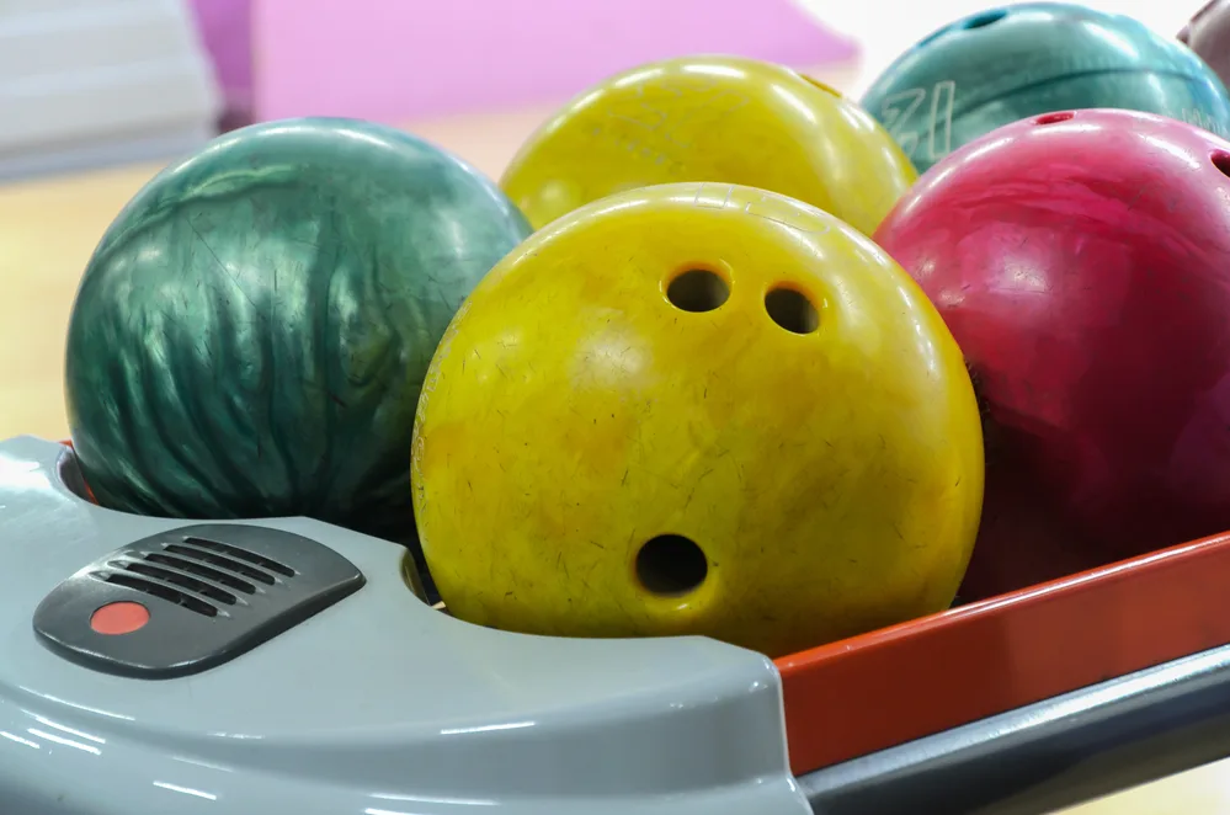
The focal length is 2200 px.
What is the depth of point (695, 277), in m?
0.85
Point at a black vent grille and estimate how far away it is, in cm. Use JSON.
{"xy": [193, 597], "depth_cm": 84.9}
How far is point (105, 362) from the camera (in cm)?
96.1
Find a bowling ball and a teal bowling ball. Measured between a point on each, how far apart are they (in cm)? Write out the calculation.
Bowling ball: pixel (698, 430), depth ≈ 80.5 cm
Teal bowling ball: pixel (276, 321), depth ≈ 93.4 cm
Offset across the image ≈ 18.0 cm
Depth offset = 93.4 - 80.5 = 12.9 cm
Distance = sqrt(offset across the image^2 + depth offset^2) = sqrt(18.0^2 + 12.9^2) = 22.1 cm
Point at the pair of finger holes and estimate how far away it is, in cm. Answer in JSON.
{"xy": [719, 292], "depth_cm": 84.4}
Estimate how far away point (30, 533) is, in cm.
92.9
